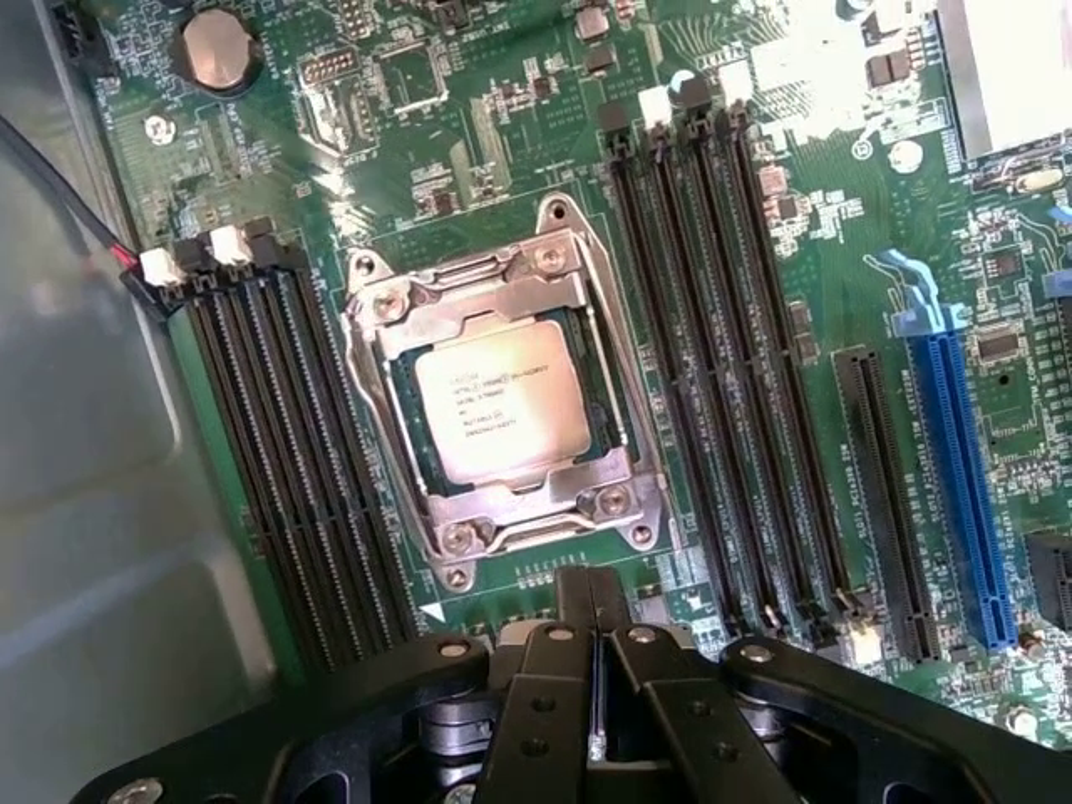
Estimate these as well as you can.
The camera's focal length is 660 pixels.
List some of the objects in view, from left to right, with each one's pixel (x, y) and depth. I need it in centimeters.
black cable: [51, 178], 16.6 cm
black RAM slot: [273, 364], 19.2 cm
black PCIe slot: [277, 533], 19.8 cm
silver CPU processor: [501, 389], 18.3 cm
black PCIe slot: [672, 371], 18.4 cm
black PCIe slot: [685, 268], 18.0 cm
black PCIe slot: [716, 223], 17.8 cm
black PCIe slot: [731, 128], 16.8 cm
green computer motherboard: [834, 265], 18.2 cm
black RAM slot: [860, 372], 17.4 cm
blue PCIe slot: [938, 357], 17.2 cm
silver metal heatsink: [1010, 62], 16.4 cm

